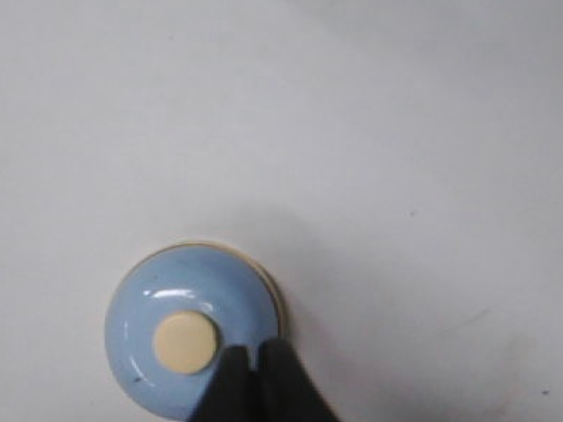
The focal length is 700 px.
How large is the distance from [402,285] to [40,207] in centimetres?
13.8

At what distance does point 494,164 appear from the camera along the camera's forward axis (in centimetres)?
26.4

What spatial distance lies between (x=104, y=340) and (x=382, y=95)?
13.8 centimetres

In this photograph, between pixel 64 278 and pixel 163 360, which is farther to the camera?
pixel 64 278

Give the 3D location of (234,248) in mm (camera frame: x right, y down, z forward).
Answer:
(-17, 14, 259)

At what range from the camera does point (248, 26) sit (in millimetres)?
265

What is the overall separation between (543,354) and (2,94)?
223 mm

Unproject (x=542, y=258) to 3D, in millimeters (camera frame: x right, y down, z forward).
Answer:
(95, 17, 262)

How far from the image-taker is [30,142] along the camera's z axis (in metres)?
0.26

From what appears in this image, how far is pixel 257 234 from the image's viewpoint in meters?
0.26

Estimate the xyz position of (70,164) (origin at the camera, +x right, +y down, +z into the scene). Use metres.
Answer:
(-0.079, -0.017, 0.260)

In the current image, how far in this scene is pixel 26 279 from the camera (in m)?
0.26

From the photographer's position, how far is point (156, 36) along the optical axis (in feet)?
0.86

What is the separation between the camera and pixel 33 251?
0.843 ft

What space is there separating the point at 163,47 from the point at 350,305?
0.12 metres

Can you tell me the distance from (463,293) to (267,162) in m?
0.09

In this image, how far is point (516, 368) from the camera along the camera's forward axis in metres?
0.26

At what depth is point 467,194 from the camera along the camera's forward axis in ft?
0.86

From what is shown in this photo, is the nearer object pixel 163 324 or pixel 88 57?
pixel 163 324

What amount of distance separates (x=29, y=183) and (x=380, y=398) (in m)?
0.15
